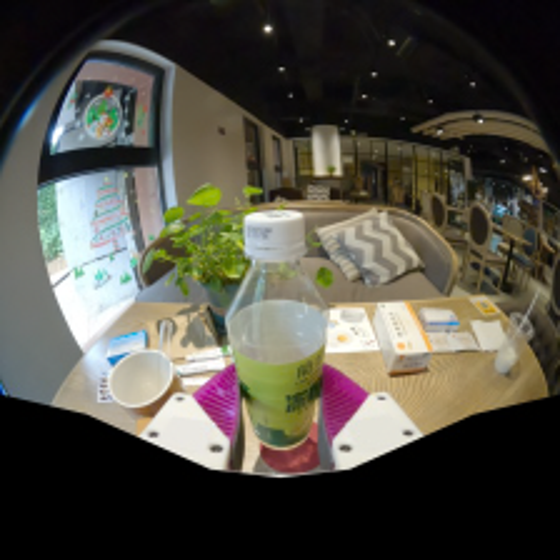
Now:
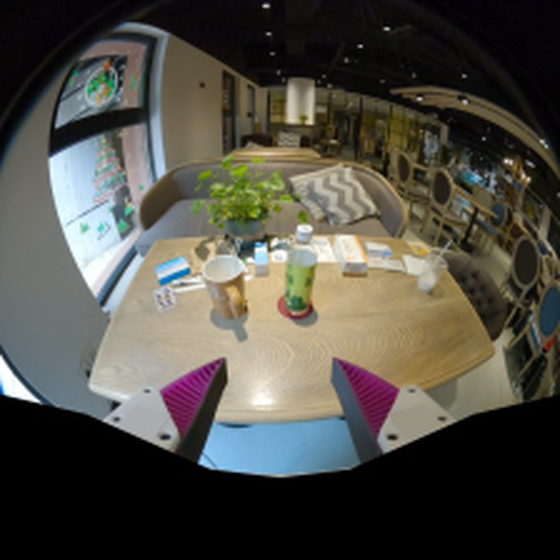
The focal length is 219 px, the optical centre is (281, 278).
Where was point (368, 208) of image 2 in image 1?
[411, 260]
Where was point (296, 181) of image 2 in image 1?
[324, 233]
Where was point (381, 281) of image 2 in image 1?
[449, 375]
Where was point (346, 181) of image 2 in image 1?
[382, 229]
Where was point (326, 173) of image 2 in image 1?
[358, 221]
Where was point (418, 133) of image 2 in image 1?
[443, 174]
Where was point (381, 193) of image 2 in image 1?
[423, 240]
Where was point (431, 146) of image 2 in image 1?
[456, 185]
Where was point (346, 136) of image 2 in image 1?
[375, 187]
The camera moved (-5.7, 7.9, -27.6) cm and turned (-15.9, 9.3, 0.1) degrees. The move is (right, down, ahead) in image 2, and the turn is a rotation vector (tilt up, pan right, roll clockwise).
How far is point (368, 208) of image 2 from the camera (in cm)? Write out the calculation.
In image 1: (411, 260)
Lens distortion: too large to triangulate
Estimated depth ≈ 137.5 cm
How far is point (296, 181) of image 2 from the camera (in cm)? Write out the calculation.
In image 1: (324, 233)
Lens distortion: too large to triangulate
Estimated depth ≈ 146.0 cm
